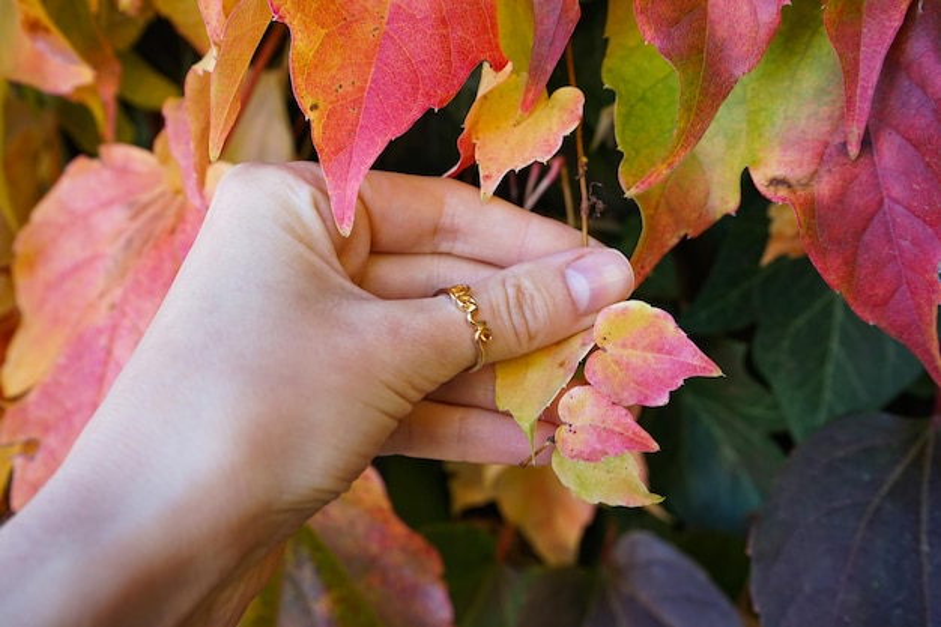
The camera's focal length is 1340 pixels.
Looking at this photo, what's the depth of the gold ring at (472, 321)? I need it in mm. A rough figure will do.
Its depth is about 336 mm.
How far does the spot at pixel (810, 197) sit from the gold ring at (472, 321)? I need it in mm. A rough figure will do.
approx 88 mm
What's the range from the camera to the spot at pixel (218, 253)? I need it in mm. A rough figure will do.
340 mm from the camera.
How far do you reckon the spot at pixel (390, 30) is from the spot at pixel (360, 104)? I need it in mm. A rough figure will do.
19 mm
